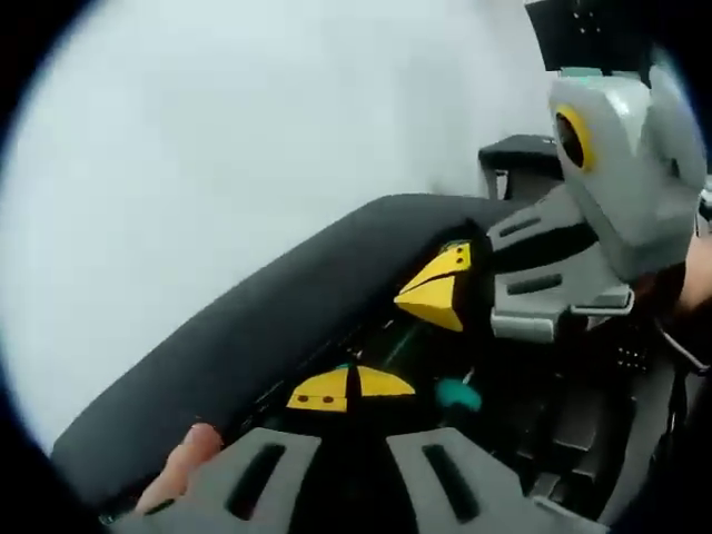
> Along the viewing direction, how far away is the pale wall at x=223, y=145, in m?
roughly 0.248 metres
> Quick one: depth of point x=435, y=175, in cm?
roughly 60.2 centimetres
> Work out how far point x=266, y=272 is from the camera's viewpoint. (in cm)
roughly 33.2 centimetres
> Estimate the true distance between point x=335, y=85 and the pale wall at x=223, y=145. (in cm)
roughly 22.8 centimetres
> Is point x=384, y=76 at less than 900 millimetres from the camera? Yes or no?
yes
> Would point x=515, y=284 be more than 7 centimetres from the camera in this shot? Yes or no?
yes
